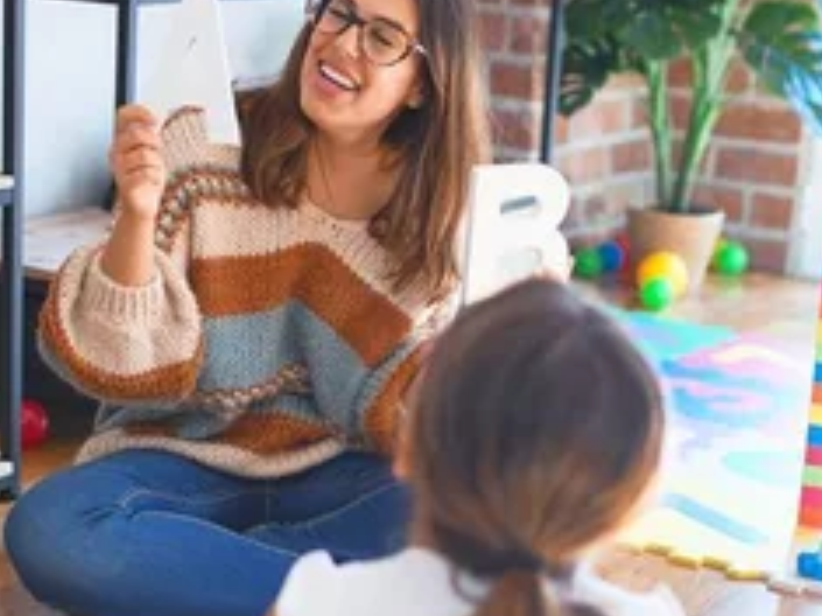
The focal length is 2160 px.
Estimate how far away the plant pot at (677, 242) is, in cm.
441.8
